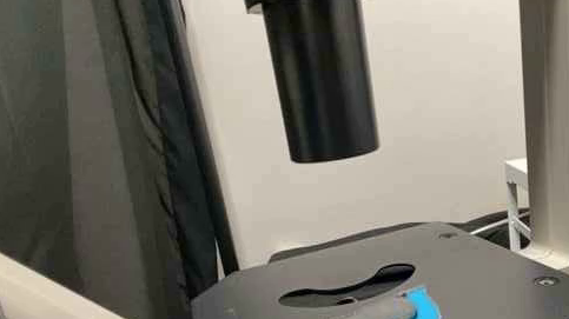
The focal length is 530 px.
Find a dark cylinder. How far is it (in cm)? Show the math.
Location: (315, 25)
Edge pixels: (277, 81), (368, 65)
Span in pixels = sqrt((368 - 277)**2 + (81 - 65)**2) = 92 px
Actual span ~ 4.1 cm
Distance = focal length * actual span / span in pixels = 530 * 4.1 / 92 = 23.6 cm
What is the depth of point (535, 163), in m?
0.317
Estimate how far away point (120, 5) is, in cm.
73.4
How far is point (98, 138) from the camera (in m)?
0.745
